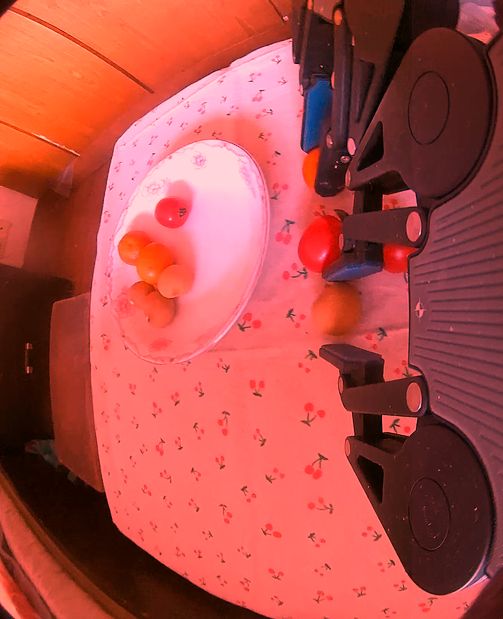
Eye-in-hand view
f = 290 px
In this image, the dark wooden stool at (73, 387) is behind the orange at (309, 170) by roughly 6.8 inches.
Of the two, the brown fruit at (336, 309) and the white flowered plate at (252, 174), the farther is the white flowered plate.
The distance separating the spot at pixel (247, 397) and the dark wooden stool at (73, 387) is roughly 11.6 inches.
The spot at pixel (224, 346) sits 8.5 inches from the camera.
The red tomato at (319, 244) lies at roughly 6.0 inches from the camera.
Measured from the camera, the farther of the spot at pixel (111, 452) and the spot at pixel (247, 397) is the spot at pixel (111, 452).
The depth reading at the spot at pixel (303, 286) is 7.5 inches.
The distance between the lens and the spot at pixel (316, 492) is 6.4 inches.
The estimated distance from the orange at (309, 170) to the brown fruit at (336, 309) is 3.5 inches.
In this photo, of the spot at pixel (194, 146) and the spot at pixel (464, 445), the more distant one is the spot at pixel (194, 146).
